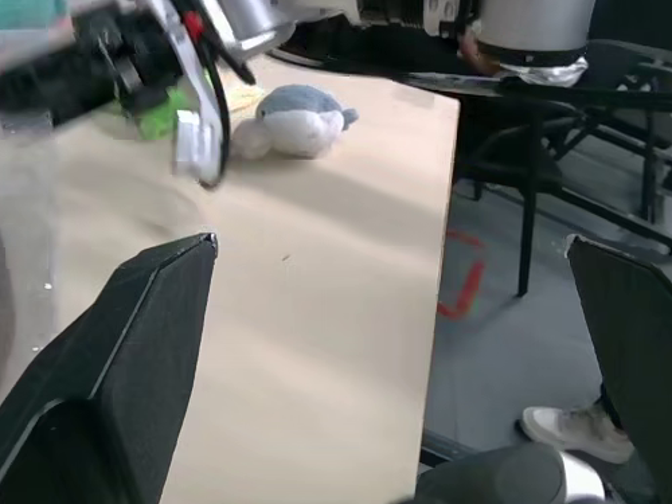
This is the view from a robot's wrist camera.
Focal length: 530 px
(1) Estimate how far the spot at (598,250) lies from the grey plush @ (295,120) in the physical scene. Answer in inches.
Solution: 16.5 inches
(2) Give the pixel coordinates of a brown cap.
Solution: no brown cap in view
